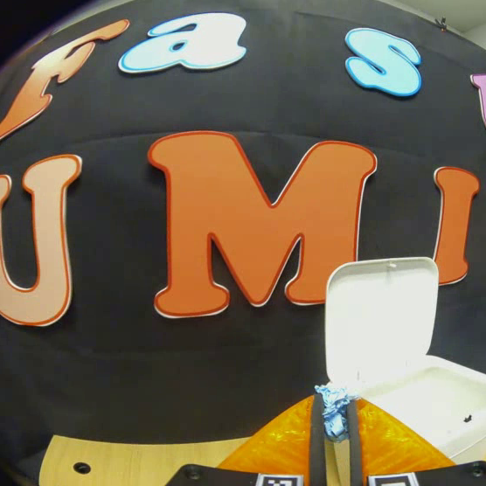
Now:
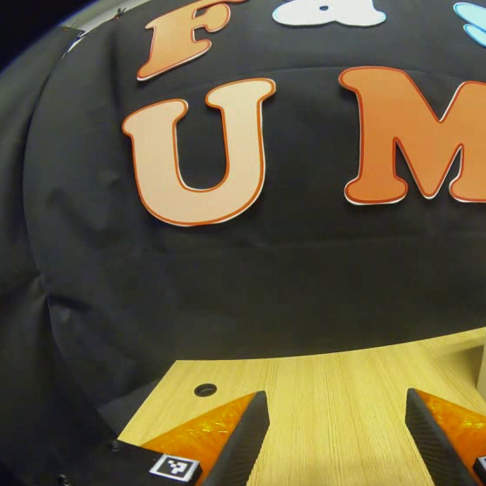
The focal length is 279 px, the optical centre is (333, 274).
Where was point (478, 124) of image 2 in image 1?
[327, 203]
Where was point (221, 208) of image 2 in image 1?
[40, 311]
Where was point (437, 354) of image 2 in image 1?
hidden
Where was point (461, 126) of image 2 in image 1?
[303, 208]
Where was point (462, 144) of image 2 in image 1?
[302, 234]
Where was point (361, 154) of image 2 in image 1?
[169, 257]
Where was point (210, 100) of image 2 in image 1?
[25, 180]
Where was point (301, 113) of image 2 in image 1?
[105, 201]
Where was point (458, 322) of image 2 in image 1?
hidden
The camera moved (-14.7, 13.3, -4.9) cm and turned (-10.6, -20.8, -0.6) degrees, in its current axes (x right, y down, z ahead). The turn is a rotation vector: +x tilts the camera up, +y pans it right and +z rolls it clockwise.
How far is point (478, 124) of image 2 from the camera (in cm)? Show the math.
Same point in image 1: (327, 203)
Lens distortion: too large to triangulate
Depth by eye ≈ 42.9 cm
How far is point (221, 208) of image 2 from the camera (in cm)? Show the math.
Same point in image 1: (40, 311)
Lens distortion: too large to triangulate
Depth by eye ≈ 45.5 cm
